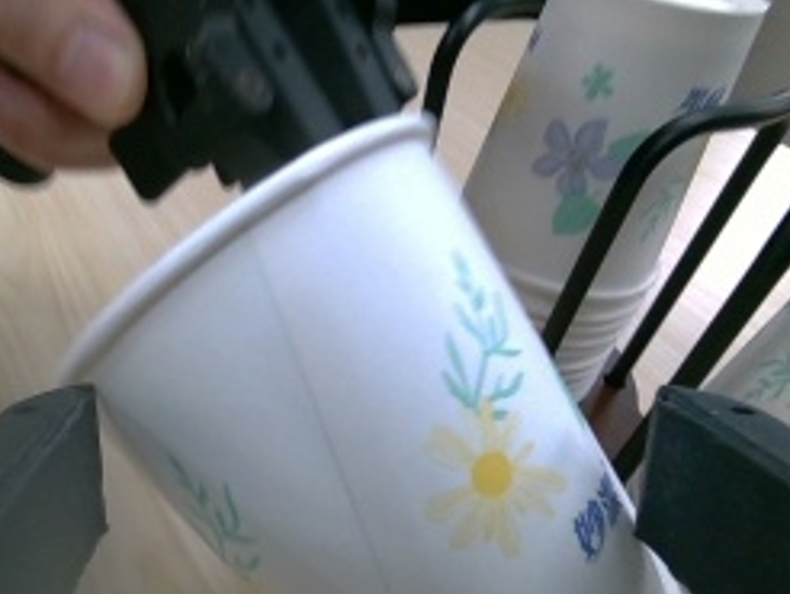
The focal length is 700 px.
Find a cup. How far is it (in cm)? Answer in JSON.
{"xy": [316, 364], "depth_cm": 8.9}
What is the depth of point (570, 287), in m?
0.193
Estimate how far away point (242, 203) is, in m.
0.084
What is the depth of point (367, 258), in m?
0.089
